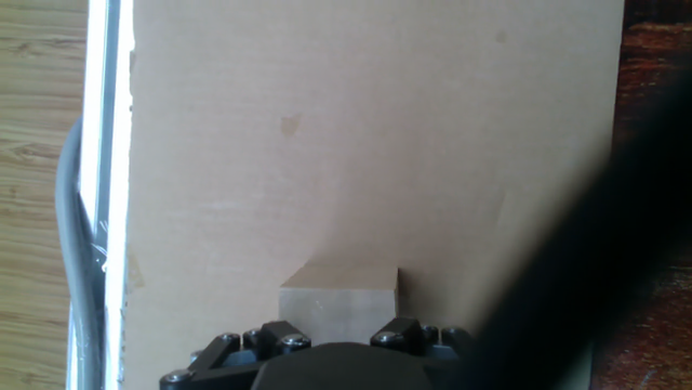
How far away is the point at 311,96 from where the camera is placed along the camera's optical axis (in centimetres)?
29.7

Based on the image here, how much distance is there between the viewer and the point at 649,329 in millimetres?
284

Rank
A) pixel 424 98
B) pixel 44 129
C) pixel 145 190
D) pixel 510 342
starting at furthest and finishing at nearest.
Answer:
pixel 44 129
pixel 145 190
pixel 424 98
pixel 510 342

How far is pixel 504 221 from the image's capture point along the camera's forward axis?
0.286 metres

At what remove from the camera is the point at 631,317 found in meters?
0.284

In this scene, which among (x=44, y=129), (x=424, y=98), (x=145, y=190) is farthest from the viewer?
(x=44, y=129)

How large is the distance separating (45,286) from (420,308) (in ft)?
4.461

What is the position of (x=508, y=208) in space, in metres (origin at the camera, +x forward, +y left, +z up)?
(0.286, -0.093, -0.010)

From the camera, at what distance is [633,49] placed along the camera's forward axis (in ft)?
0.917

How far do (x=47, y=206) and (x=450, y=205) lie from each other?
1.355 meters

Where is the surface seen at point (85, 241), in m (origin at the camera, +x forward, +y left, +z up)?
(0.324, 0.173, -0.033)

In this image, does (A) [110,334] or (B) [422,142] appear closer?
(B) [422,142]

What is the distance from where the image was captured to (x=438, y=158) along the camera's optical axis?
0.289m

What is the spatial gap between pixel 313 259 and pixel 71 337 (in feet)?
0.571

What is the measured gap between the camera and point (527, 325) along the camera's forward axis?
27.7 centimetres

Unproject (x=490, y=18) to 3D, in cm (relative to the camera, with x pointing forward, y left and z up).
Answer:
(28.3, -8.1, 9.9)

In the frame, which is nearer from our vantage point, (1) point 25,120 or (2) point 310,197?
(2) point 310,197

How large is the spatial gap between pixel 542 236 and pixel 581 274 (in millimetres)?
31

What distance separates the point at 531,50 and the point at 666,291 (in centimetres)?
15.9

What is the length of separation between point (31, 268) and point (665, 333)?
1.488m

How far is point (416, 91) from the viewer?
289 mm

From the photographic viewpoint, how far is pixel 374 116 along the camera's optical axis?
11.52 inches

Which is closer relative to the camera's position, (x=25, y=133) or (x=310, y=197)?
(x=310, y=197)
